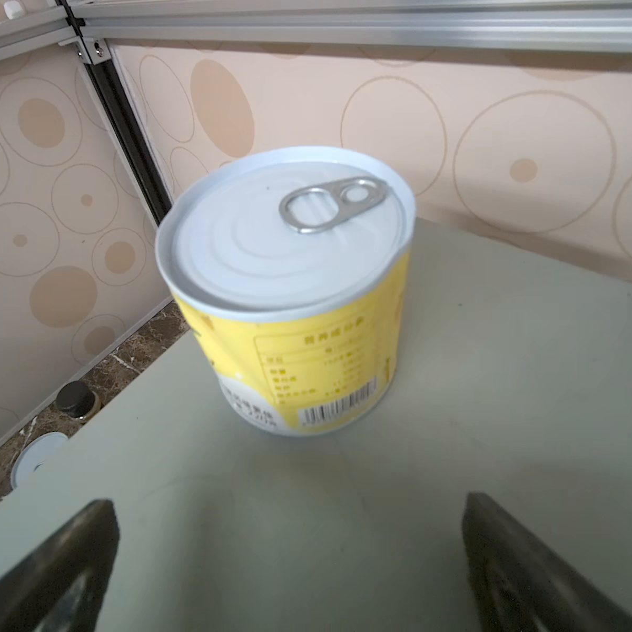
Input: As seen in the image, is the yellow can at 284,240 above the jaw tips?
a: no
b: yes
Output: b: yes
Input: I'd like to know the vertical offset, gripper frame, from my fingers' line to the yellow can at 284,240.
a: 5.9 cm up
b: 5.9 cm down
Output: a: 5.9 cm up
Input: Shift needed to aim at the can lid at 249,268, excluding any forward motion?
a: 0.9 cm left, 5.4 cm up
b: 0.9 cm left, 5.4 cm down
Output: a: 0.9 cm left, 5.4 cm up
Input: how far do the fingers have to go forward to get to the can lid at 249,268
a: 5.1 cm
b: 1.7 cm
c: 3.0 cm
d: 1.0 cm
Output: c: 3.0 cm
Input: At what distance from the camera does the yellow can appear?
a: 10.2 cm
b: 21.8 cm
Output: a: 10.2 cm
